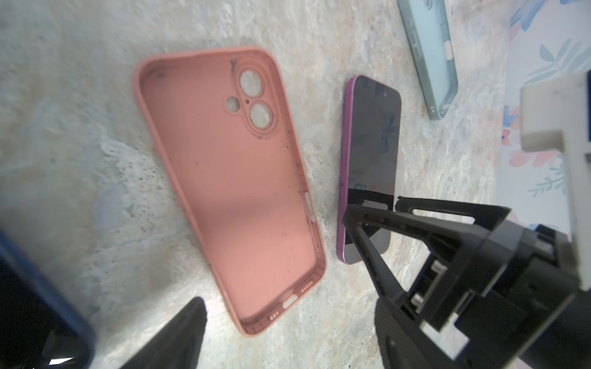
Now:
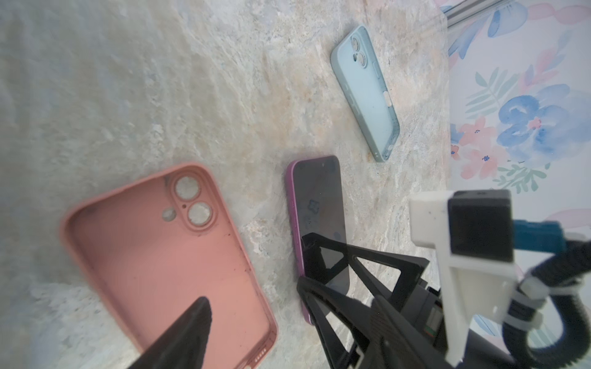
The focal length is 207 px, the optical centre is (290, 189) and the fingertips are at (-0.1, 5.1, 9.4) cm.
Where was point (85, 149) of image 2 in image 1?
[158, 7]
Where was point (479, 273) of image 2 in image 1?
out of view
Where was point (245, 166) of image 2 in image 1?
[306, 79]
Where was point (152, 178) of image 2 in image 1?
[222, 51]
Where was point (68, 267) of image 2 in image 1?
[136, 131]
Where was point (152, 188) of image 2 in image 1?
[219, 70]
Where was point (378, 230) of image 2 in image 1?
[425, 195]
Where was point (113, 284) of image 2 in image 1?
[177, 163]
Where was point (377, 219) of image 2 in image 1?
[426, 183]
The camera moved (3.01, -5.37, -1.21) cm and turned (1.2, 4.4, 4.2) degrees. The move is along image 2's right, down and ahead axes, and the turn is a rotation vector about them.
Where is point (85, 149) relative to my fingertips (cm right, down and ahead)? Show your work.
In image 1: (158, 7)
Lens distortion: small
Without the rotation = (158, 7) rotated by (-1.2, -4.4, -4.2) degrees = (123, 16)
Parallax in y = 16 - 149 = -133 px
Pixels from centre = 16 - 189 = -173 px
Depth = (focal length · move down - pixels from centre · move ahead) / parallax = (207 · (-5.37) - (-173) · (-1.21)) / (-133) = (-1111.59 - 209.33) / (-133) = -1320.92 / (-133) = 9.9 cm
Right of the camera = (x - centre x) · depth / focal length = (85 - 290) · 9.9 / 207 = -9.8 cm
Down from the camera = (y - centre y) · depth / focal length = (149 - 189) · 9.9 / 207 = -1.9 cm
Offset = (right, down, depth) - fingertips = (-9.8, -1.9, 9.9) - (-0.1, 5.1, 9.4) = (-9.7, -7.0, 0.5) cm
Would the fingertips close on that exact spot? no
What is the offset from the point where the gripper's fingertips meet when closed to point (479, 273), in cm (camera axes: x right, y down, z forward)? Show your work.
In image 1: out of view, so can't triangulate
Depth by eye ≈ 11.3 cm
Right of the camera ≈ 10.4 cm
Down from the camera ≈ 4.3 cm
Offset = (right, down, depth) - fingertips = (10.4, 4.3, 11.3) - (-0.1, 5.1, 9.4) = (10.5, -0.8, 1.9) cm
Would the fingertips close on that exact spot? no
